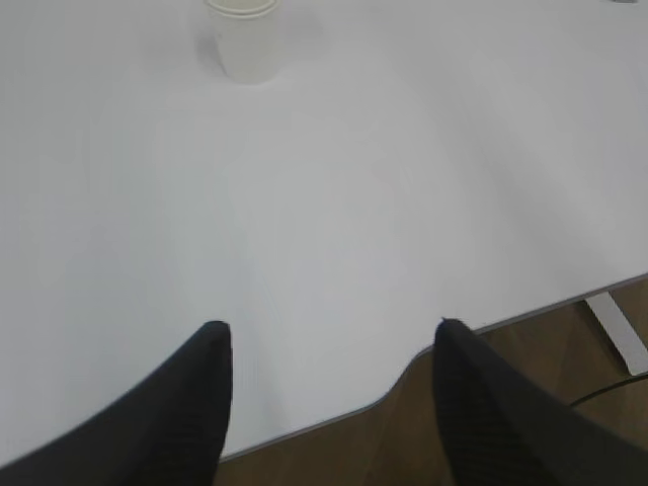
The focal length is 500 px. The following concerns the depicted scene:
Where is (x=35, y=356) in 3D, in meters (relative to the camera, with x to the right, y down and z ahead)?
(-0.194, 0.088, 0.338)

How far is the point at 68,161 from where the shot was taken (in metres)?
0.42

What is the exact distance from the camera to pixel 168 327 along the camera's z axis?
0.35 metres

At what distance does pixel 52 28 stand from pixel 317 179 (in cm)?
32.8

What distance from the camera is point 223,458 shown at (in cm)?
30.9

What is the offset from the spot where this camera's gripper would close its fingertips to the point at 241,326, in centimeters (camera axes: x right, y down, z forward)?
(-6.1, 3.9, 23.2)

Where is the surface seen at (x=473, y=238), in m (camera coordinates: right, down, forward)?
(0.118, 0.009, 0.393)

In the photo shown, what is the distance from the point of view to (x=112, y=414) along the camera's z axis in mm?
79

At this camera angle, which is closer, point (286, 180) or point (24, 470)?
point (24, 470)

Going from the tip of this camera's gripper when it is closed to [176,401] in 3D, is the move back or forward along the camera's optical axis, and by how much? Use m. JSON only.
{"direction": "back", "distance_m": 0.037}

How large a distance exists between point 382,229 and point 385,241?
0.01 m

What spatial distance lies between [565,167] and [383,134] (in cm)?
15.9

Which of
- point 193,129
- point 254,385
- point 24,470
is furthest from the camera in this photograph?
point 193,129

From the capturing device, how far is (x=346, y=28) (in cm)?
52.2

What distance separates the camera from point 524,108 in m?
0.47

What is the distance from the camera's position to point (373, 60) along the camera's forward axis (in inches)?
19.62

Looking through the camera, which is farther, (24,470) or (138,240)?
(138,240)

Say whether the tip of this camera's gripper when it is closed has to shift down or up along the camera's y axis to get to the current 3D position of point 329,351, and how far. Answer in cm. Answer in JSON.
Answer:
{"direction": "down", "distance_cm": 5.5}

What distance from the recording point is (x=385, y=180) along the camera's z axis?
42.2 centimetres

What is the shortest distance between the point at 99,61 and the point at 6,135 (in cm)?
11.2

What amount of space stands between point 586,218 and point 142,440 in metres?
0.41

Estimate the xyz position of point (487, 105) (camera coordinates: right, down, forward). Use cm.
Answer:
(15.3, -11.3, 46.8)

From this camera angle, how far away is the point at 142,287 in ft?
1.20

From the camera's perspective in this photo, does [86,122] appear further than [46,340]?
Yes

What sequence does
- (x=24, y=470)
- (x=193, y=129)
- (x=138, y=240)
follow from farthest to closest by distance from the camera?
(x=193, y=129), (x=138, y=240), (x=24, y=470)

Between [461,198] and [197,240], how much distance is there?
0.708 feet

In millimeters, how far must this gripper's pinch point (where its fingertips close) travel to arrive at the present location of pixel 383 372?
230
